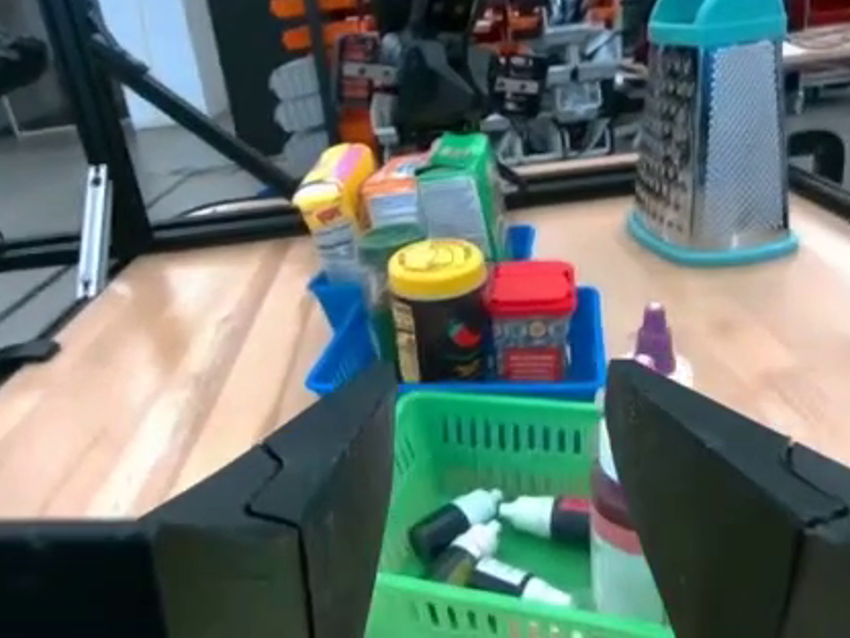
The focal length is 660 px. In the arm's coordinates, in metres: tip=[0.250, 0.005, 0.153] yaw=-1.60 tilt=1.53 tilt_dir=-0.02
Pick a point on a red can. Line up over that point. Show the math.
Red can: at (534, 287)
Going straight down, the gripper lands: below the picture
Gap right in the picture ≈ 0.031 m
Gap up in the picture ≈ 0.230 m
Picture right, in the arm's axes = (cos(yaw), sin(yaw)) = (cos(-1.60), sin(-1.60)) = (-0.029, -1.000)
Picture up, in the arm's axes = (-sin(yaw), cos(yaw)) = (1.000, -0.029)
Move = gap right × picture right + gap up × picture up = 0.031 × (-0.029, -1.000) + 0.230 × (1.000, -0.029) = (0.229, -0.038) m
Goal = tip + move = (0.250, 0.005) + (0.229, -0.038) = (0.479, -0.033) m
Distance to move = √(0.229² + (-0.038)²) = 0.232 m
Lined up already (within 0.02 m)? 0.232 ≥ 0.02, so no
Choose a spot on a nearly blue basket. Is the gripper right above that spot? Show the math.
Nearly blue basket: at (346, 309)
Going straight down, the gripper lands: below the picture
Gap right in the picture ≈ -0.076 m
Gap up in the picture ≈ 0.255 m
Picture right, in the arm's axes = (cos(yaw), sin(yaw)) = (cos(-1.60), sin(-1.60)) = (-0.029, -1.000)
Picture up, in the arm's axes = (-sin(yaw), cos(yaw)) = (1.000, -0.029)
Move = gap right × picture right + gap up × picture up = -0.076 × (-0.029, -1.000) + 0.255 × (1.000, -0.029) = (0.257, 0.069) m
Goal = tip + move = (0.250, 0.005) + (0.257, 0.069) = (0.507, 0.074) m
Distance to move = √(0.257² + 0.069²) = 0.266 m
Lined up (within 0.02 m)? 0.266 ≥ 0.02, so no
